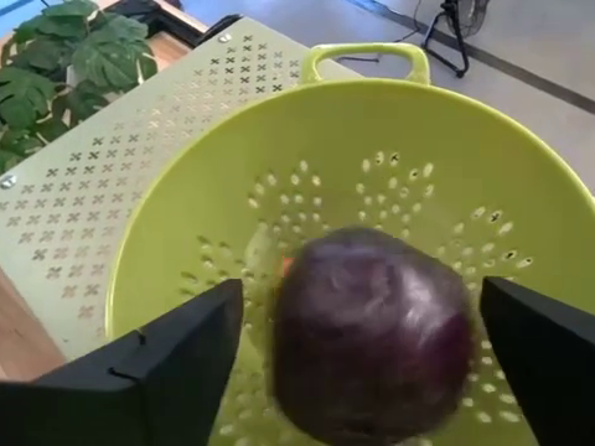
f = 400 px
Would the spot at pixel 102,165 be more than 100mm from the camera in this shot? Write 1 for yes and 0 for no.

1

In this image, which is closer: the spot at pixel 163,384 or the spot at pixel 115,331?

The spot at pixel 163,384.

Find the depth of the spot at pixel 518,73. No need to be exact.

1557mm.

Which has more distance from the camera: the spot at pixel 139,353 or the spot at pixel 583,130?

The spot at pixel 583,130.

What's the spatial distance between the spot at pixel 139,353 and the spot at pixel 532,383? No need to be exact.

78mm.

So how far away from us is the spot at pixel 532,383 in this picture? No need to be exact.

80mm.

The spot at pixel 518,73 and the spot at pixel 102,165: distance? No need to be exact.

1756mm.

Judging from the image, how far is the spot at pixel 163,384 from the spot at pixel 583,130? No need to be exact.

1723mm.

